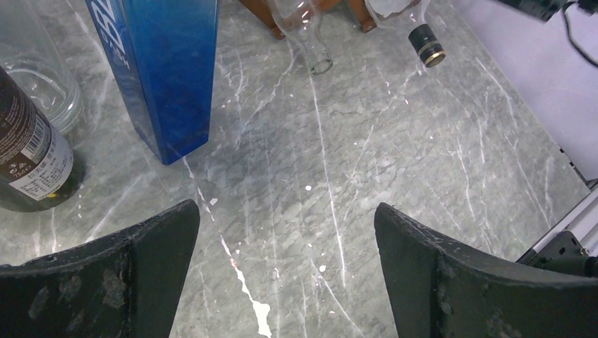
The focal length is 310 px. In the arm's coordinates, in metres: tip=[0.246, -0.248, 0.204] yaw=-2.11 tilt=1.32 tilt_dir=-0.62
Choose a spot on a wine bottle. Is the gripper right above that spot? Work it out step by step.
Wine bottle: pixel (40, 165)
Where the gripper would land: (233, 259)
Gap right in the image: about -0.157 m
Gap up in the image: about 0.048 m
Image right, in the arm's axes = (cos(yaw), sin(yaw)) = (cos(-2.11), sin(-2.11)) = (-0.513, -0.858)
Image up, in the arm's axes = (-sin(yaw), cos(yaw)) = (0.858, -0.513)
Move = gap right * image right + gap up * image up = -0.157 * (-0.513, -0.858) + 0.048 * (0.858, -0.513) = (0.122, 0.110) m
Target = tip + move = (0.246, -0.248) + (0.122, 0.110) = (0.368, -0.138) m
Length of the move = sqrt(0.122^2 + 0.110^2) = 0.164 m
Lined up (within 0.02 m)? 0.164 >= 0.02, so no
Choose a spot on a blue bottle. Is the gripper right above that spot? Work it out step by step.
Blue bottle: pixel (156, 33)
Where the gripper would land: (233, 259)
Gap right in the image: about -0.078 m
Gap up in the image: about 0.098 m
Image right, in the arm's axes = (cos(yaw), sin(yaw)) = (cos(-2.11), sin(-2.11)) = (-0.513, -0.858)
Image up, in the arm's axes = (-sin(yaw), cos(yaw)) = (0.858, -0.513)
Move = gap right * image right + gap up * image up = -0.078 * (-0.513, -0.858) + 0.098 * (0.858, -0.513) = (0.124, 0.017) m
Target = tip + move = (0.246, -0.248) + (0.124, 0.017) = (0.370, -0.231) m
Length of the move = sqrt(0.124^2 + 0.017^2) = 0.125 m
Lined up (within 0.02 m)? 0.125 >= 0.02, so no
